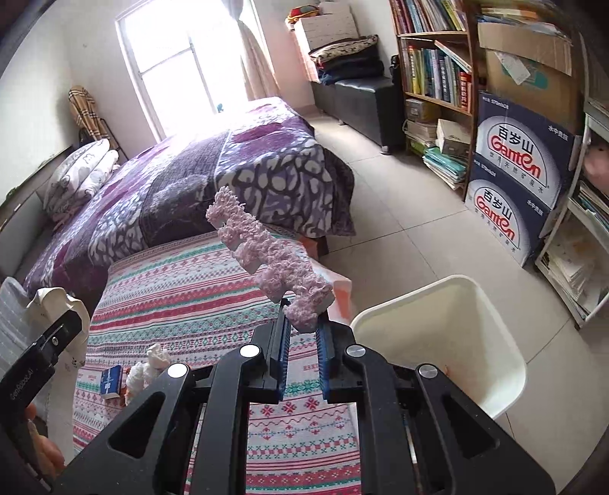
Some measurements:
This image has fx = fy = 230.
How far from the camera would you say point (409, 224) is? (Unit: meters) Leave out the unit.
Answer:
0.778
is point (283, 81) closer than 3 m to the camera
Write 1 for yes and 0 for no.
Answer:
1
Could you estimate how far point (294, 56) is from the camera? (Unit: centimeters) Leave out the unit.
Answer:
176.3
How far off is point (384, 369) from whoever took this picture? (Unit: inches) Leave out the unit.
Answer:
2.6
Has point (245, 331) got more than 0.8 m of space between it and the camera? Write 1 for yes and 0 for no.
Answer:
0
